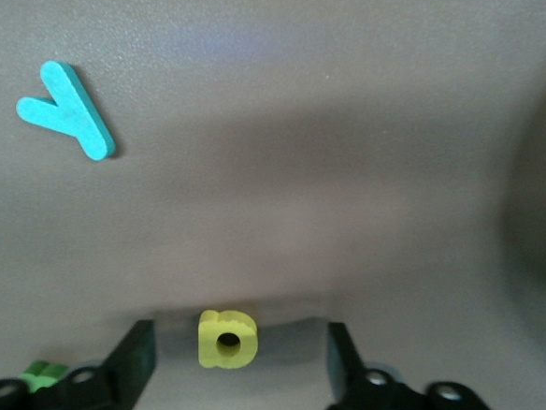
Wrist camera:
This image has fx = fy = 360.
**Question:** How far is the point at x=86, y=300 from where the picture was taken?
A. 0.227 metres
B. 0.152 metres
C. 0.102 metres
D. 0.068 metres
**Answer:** B.

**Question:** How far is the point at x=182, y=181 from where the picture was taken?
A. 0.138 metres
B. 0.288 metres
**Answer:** A.

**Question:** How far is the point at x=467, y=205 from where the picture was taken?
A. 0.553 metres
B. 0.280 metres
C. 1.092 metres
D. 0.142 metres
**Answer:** D.

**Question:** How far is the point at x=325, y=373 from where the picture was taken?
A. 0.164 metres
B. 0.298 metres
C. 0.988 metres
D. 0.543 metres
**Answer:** A.

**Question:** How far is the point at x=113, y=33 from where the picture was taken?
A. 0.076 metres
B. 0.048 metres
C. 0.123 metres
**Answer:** C.

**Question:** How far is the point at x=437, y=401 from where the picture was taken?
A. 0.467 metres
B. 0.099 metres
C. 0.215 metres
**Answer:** B.

